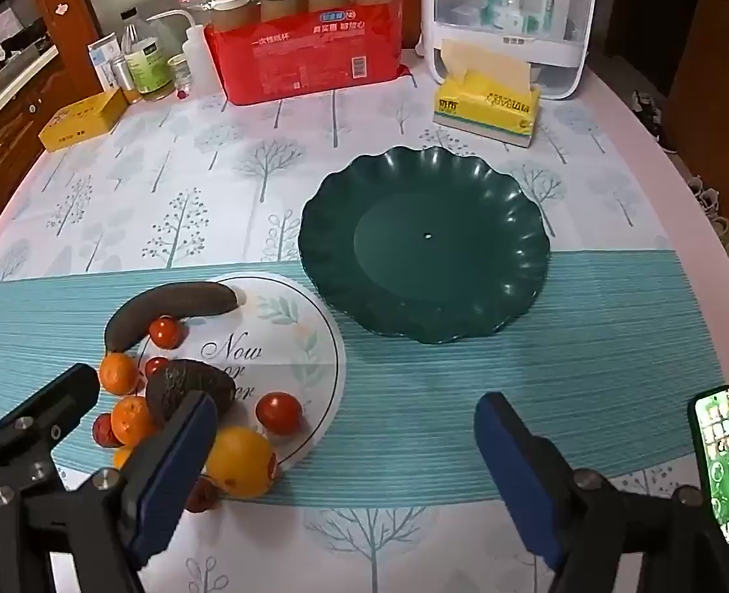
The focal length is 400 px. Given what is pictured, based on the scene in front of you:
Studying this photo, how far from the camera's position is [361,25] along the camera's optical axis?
0.47m

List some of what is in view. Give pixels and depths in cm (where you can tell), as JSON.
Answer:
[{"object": "phone", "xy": [726, 464]}, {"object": "green plate", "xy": [423, 245], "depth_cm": 38.0}]

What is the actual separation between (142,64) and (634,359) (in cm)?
84.1

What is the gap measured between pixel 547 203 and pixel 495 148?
0.11 m

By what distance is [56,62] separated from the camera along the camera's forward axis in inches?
46.60

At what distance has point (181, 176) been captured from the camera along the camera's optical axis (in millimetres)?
477

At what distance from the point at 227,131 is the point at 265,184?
154 millimetres

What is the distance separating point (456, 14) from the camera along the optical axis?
457mm

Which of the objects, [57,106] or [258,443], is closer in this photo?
[258,443]

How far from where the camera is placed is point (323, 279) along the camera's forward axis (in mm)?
346

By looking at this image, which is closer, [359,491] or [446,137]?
[359,491]

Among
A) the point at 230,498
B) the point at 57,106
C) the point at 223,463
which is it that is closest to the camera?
the point at 223,463

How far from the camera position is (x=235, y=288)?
374 millimetres

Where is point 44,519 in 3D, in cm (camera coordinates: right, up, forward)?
(-7.3, -5.3, 5.9)

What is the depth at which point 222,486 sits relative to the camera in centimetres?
24.2

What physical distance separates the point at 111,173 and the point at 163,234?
21.1 centimetres

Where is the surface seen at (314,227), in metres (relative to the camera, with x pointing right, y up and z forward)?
(-0.049, 0.067, 0.384)

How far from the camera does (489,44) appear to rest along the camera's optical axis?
1.497 ft
